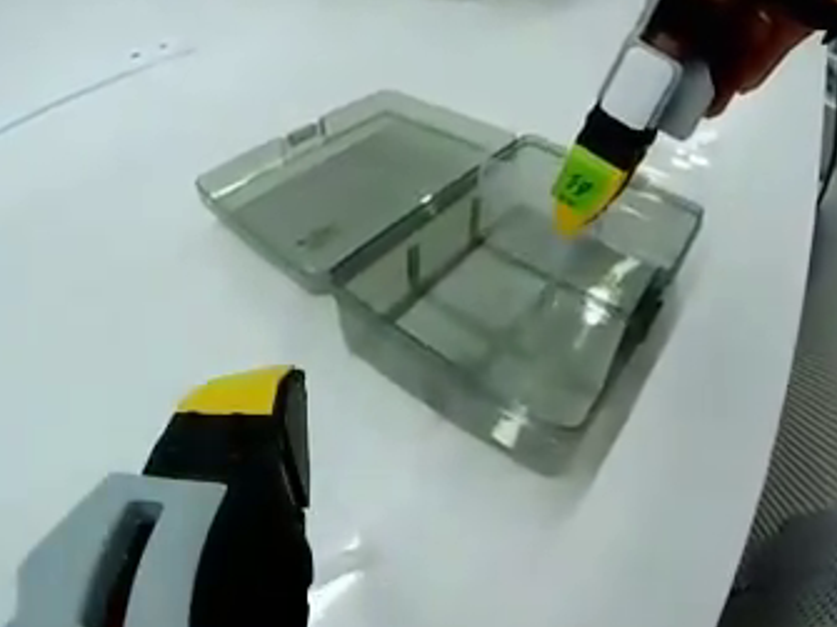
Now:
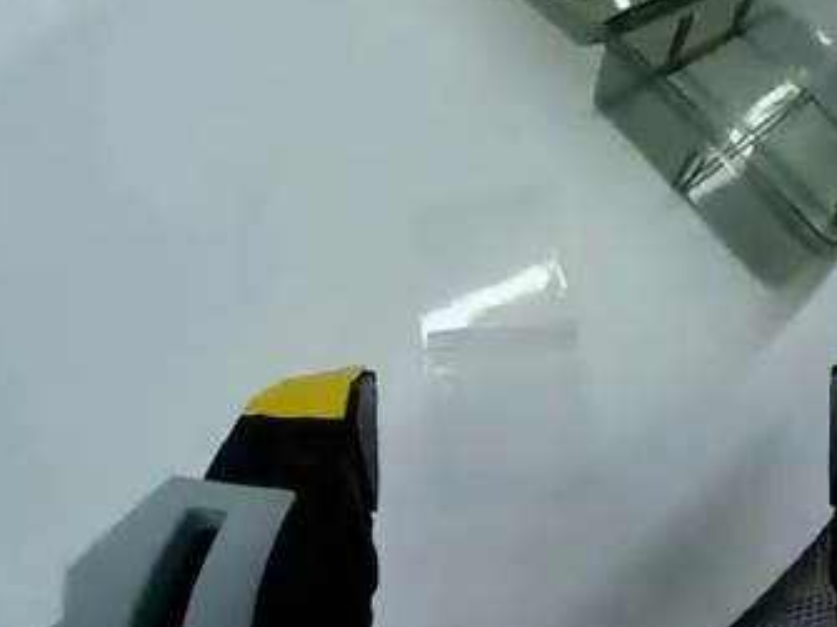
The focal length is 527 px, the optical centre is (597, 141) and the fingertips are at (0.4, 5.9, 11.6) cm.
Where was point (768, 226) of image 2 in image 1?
[533, 421]
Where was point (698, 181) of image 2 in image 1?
[451, 402]
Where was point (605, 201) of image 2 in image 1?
[376, 435]
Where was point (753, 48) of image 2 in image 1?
[495, 253]
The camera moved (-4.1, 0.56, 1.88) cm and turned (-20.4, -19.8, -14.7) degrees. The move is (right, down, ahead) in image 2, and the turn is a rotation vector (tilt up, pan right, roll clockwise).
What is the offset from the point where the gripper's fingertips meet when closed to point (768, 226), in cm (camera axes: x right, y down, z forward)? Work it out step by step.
In image 1: (533, 421)
Lens distortion: too large to triangulate
Estimated depth ≈ 16.9 cm
Right of the camera ≈ 5.7 cm
Down from the camera ≈ 2.8 cm
Offset = (right, down, depth) - fingertips = (5.7, 2.8, 16.9) - (0.4, 5.9, 11.6) = (5.3, -3.1, 5.3) cm
Between the fingers? no
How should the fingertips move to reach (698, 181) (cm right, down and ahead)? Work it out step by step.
In image 1: (451, 402)
Lens distortion: too large to triangulate
Estimated depth ≈ 19.1 cm
Right of the camera = (x - centre x) · depth / focal length = (698 - 597) · 19.1 / 527 = 3.7 cm
Down from the camera = (y - centre y) · depth / focal length = (181 - 141) · 19.1 / 527 = 1.4 cm
Offset = (right, down, depth) - fingertips = (3.7, 1.4, 19.1) - (0.4, 5.9, 11.6) = (3.3, -4.5, 7.5) cm
Between the fingers? no
